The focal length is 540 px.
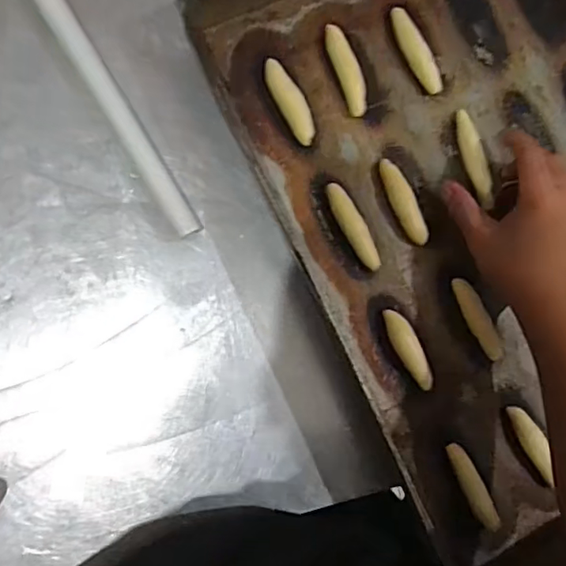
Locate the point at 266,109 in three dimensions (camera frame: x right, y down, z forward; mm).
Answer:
(-13, -138, 429)

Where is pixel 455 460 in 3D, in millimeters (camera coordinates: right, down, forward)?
(137, 141, 429)

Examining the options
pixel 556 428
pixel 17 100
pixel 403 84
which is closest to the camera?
pixel 556 428

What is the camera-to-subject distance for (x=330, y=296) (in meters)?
0.43

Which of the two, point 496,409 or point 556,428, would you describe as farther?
point 496,409

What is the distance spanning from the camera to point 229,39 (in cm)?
42.8

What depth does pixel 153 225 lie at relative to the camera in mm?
413

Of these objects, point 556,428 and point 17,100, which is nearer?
point 556,428

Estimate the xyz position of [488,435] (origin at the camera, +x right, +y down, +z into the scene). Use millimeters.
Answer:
(168, 124, 441)

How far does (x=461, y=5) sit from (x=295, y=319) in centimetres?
29.9

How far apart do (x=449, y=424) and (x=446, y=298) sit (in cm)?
10.2

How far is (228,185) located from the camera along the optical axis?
1.389ft

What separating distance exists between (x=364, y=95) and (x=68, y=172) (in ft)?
0.79

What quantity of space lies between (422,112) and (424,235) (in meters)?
0.10

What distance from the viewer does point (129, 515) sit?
0.40 meters

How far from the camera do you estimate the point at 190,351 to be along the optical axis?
0.42 m

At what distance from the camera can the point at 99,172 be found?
411 millimetres

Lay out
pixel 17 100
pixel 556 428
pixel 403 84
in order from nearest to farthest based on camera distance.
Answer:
pixel 556 428 < pixel 17 100 < pixel 403 84

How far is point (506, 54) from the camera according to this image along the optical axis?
459 millimetres

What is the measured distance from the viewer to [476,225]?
1.345ft

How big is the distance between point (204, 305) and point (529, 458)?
29.0cm

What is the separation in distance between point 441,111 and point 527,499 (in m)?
0.33

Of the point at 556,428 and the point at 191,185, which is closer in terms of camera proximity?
the point at 556,428
